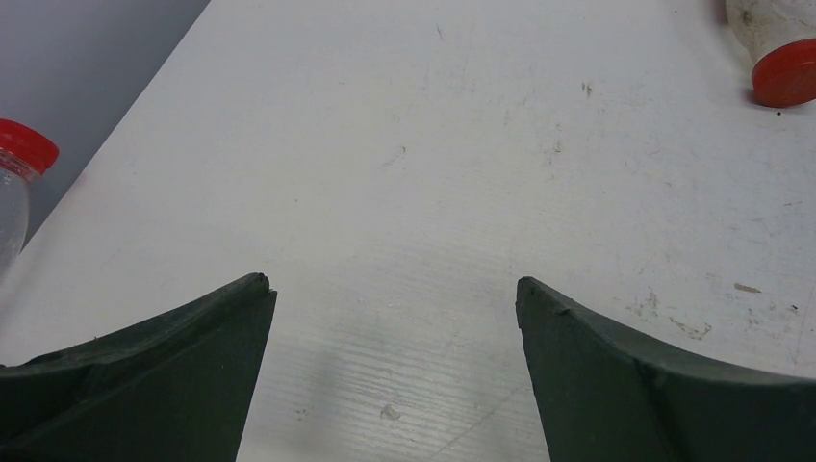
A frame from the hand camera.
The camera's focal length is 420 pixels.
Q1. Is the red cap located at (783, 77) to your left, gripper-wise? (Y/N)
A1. N

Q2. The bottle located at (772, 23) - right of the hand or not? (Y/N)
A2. Y

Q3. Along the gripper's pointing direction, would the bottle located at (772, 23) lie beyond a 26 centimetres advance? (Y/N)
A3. N

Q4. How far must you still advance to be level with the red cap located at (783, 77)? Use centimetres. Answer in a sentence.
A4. The along-axis distance from the fingertips to the red cap located at (783, 77) works out to 15.9 centimetres.

